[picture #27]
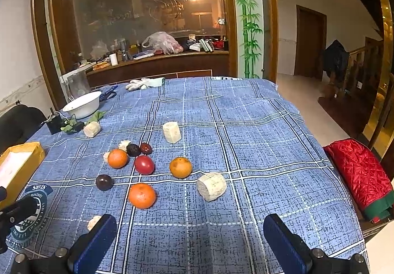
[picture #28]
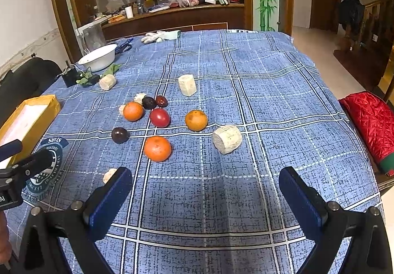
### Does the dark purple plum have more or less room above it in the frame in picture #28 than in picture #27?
less

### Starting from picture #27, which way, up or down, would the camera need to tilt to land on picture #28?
down

